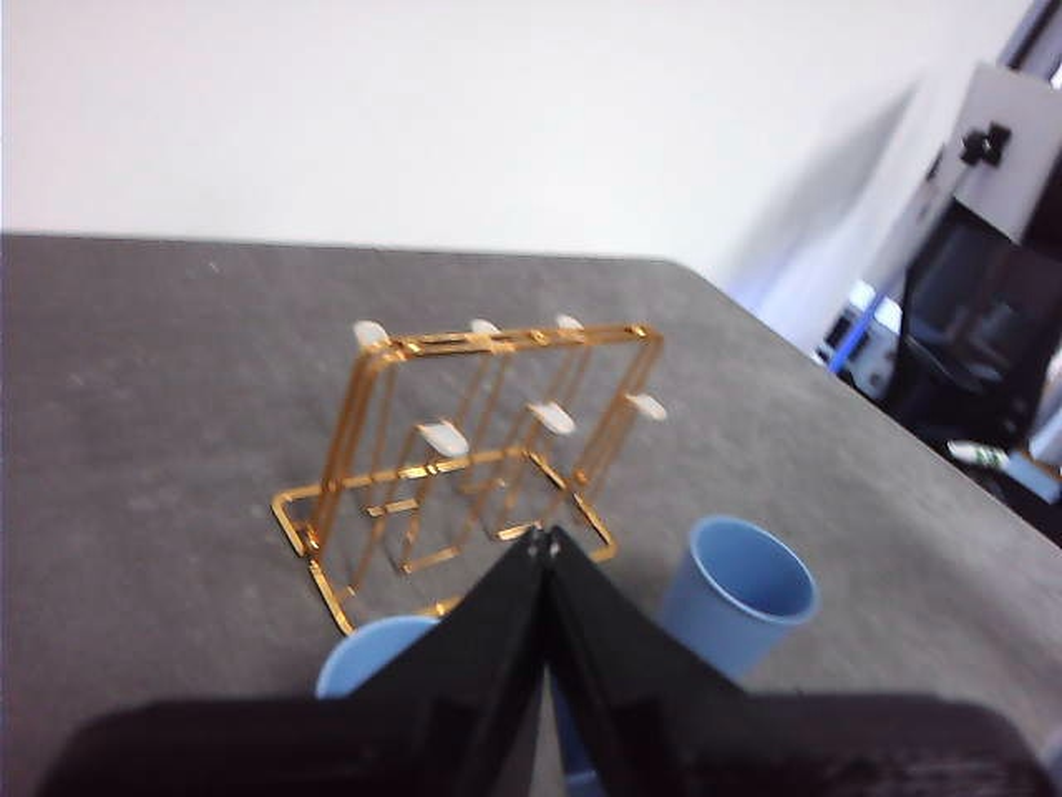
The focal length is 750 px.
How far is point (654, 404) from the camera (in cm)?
50.6
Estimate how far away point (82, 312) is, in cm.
59.7
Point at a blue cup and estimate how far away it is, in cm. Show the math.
Location: (367, 651)
Endpoints: (315, 691), (410, 616)
Size in pixels = sqrt((410 - 315)^2 + (691 - 616)^2) = 121 px
True size ≈ 5.0 cm
Depth = focal length * true size / size in pixels = 750 * 5.0 / 121 = 31.0 cm
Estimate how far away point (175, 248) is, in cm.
71.8
